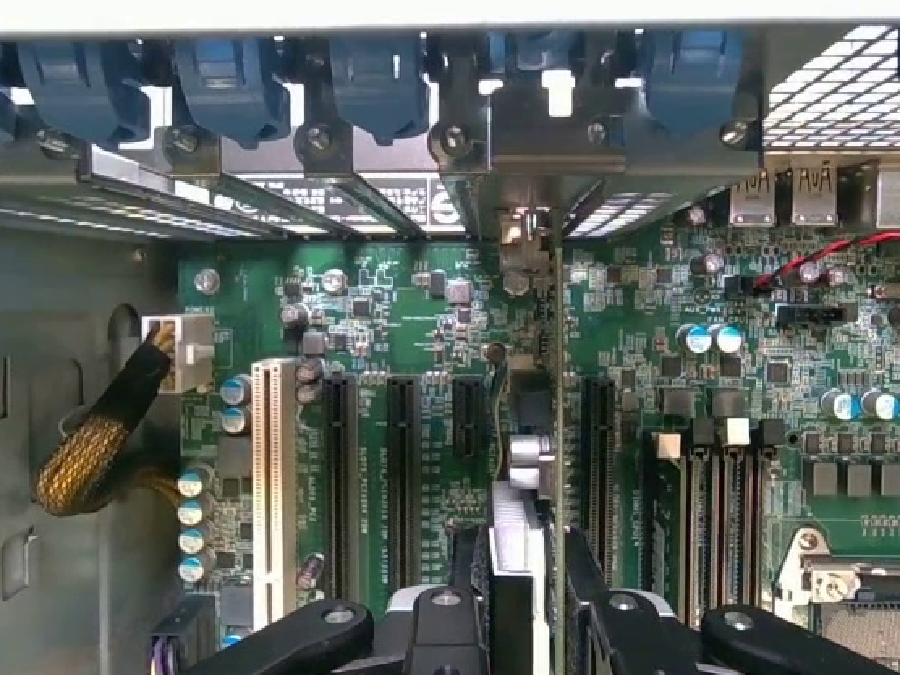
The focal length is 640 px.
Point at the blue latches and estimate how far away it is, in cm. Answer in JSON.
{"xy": [373, 83], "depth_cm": 8.1}
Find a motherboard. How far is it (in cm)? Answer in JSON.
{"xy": [860, 382], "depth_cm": 20.0}
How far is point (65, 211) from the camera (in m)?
0.127
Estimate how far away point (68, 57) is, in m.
0.082
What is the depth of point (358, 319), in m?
0.206
